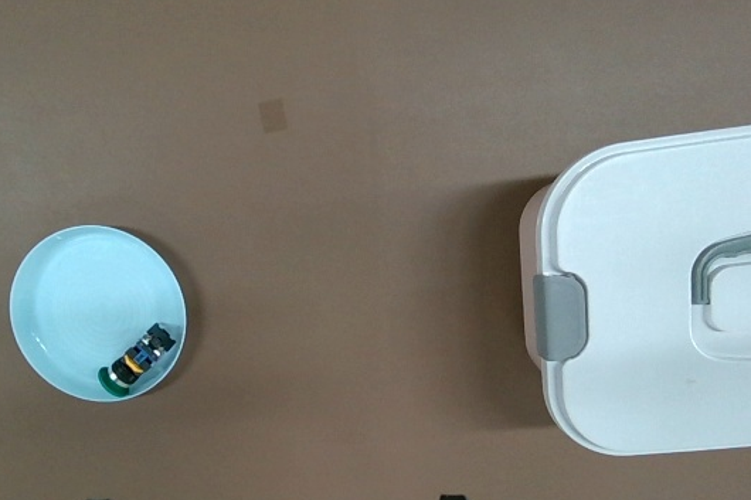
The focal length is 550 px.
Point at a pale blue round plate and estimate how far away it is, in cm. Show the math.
Pixel: (91, 286)
Endpoints: (33, 248), (162, 377)
Apparent size = √((162 − 33)² + (377 − 248)²) = 182 px
True size ≈ 18.6 cm
Depth = focal length × true size / apparent size = 550 × 18.6 / 182 = 56.2 cm
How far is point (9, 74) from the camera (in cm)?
54.1
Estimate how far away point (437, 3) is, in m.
0.511
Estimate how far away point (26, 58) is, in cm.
53.8
